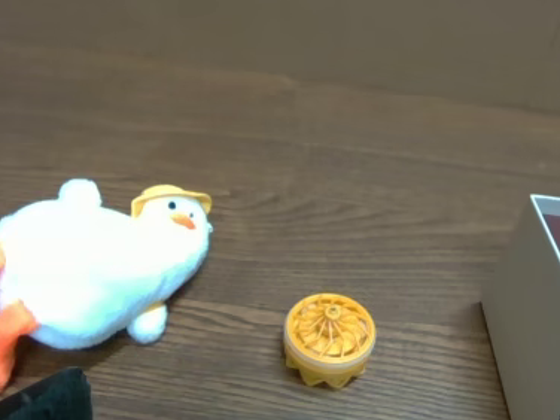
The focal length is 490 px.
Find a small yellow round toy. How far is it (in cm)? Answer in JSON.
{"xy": [329, 323], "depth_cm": 27.6}
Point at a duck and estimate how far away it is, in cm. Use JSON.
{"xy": [81, 265], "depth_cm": 23.6}
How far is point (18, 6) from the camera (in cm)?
55.6
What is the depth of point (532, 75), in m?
0.575
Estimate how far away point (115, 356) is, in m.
0.268
